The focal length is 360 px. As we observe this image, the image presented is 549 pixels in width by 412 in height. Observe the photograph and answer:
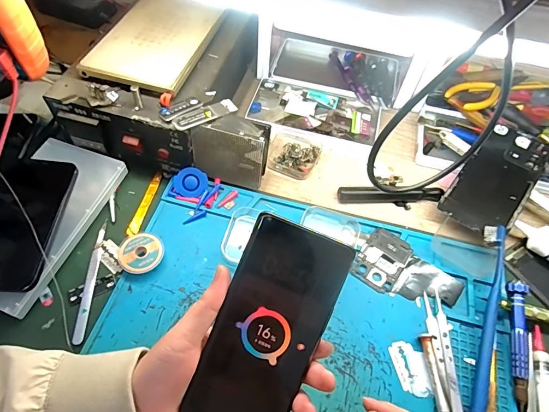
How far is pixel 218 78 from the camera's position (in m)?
0.427

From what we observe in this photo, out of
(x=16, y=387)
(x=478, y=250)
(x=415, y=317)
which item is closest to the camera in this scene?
(x=16, y=387)

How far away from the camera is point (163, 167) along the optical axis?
424 mm

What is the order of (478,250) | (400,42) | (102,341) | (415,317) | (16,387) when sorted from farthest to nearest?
1. (400,42)
2. (478,250)
3. (415,317)
4. (102,341)
5. (16,387)

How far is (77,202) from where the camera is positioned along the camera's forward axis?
0.378m

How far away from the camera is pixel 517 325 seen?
34.5 centimetres

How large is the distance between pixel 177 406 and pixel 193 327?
0.062 m

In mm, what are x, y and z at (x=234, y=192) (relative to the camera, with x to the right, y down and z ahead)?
(-48, -16, 422)

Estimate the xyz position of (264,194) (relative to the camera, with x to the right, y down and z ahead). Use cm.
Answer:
(-1.3, -1.4, 42.9)

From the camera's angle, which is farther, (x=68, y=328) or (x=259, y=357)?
(x=68, y=328)

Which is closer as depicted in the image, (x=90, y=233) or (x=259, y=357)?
(x=259, y=357)

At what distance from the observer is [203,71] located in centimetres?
41.8

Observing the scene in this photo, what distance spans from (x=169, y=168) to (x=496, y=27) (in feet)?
1.115

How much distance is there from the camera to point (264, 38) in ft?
1.629

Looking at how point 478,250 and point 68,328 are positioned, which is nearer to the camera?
point 68,328

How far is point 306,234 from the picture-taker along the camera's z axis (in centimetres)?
25.9

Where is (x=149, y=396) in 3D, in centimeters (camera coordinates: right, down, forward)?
(-8.6, 13.2, 24.8)

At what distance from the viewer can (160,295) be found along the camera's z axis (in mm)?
354

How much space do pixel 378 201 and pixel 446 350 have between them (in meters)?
0.176

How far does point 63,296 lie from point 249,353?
0.677ft

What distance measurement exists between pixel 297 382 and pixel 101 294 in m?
0.210

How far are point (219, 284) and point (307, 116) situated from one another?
0.319m

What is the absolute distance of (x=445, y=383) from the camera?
321 mm
